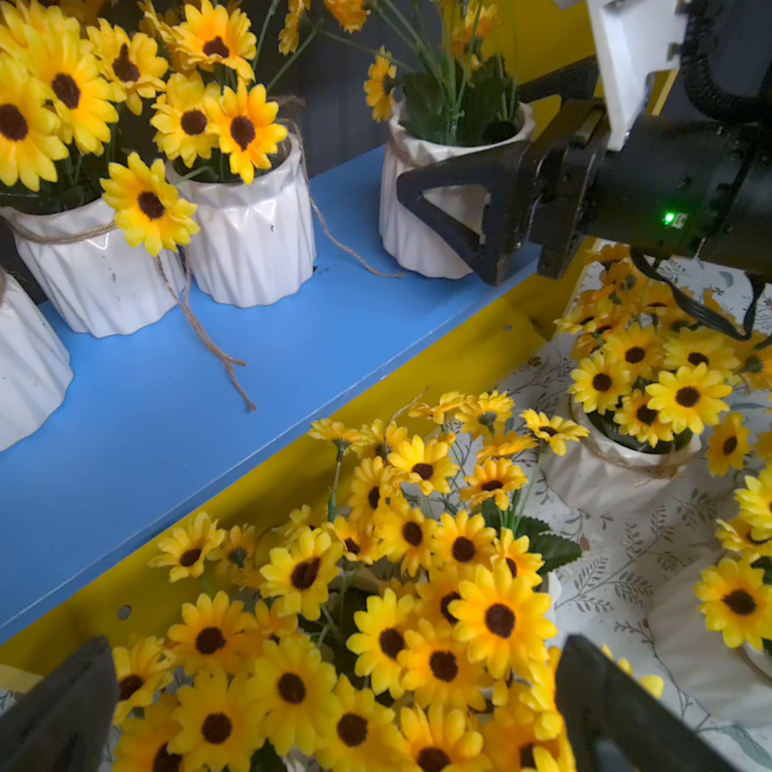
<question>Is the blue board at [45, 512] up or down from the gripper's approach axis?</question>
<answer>down</answer>
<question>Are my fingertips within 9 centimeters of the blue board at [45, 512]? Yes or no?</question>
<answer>no</answer>
